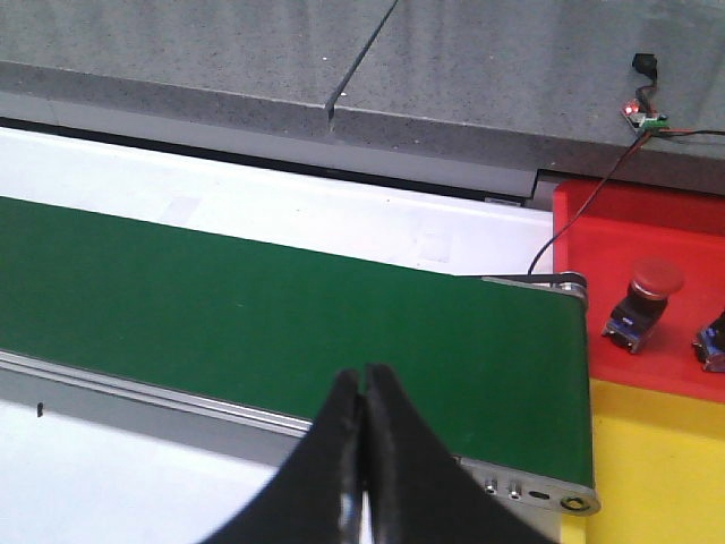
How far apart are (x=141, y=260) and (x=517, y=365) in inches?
11.67

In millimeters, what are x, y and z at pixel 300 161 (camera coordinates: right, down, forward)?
(-68, -113, 648)

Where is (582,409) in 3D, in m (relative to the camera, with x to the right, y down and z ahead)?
(0.140, 0.094, 0.352)

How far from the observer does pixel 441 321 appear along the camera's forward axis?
1.317 feet

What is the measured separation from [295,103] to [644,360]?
1.336 feet

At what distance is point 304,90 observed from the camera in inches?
23.70

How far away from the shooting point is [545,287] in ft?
1.41

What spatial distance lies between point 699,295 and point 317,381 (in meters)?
0.38

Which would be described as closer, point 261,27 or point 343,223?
point 343,223

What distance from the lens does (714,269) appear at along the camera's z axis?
0.54 m

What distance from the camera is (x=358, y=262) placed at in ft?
1.45

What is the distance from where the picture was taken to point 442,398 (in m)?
0.36

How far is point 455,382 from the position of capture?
1.198ft

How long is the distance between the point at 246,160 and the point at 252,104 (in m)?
0.09

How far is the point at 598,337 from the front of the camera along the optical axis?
480mm

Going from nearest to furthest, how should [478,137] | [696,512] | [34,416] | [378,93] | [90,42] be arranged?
1. [696,512]
2. [34,416]
3. [478,137]
4. [378,93]
5. [90,42]

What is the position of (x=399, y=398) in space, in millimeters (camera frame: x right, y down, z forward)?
(7, 24, 95)

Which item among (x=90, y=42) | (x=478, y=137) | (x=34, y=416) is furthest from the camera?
(x=90, y=42)

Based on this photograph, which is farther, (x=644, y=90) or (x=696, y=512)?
(x=644, y=90)

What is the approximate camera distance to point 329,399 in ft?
0.32

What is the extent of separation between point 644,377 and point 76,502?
40.9 cm

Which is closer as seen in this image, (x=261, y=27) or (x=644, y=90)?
(x=644, y=90)

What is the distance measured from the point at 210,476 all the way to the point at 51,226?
0.25 m
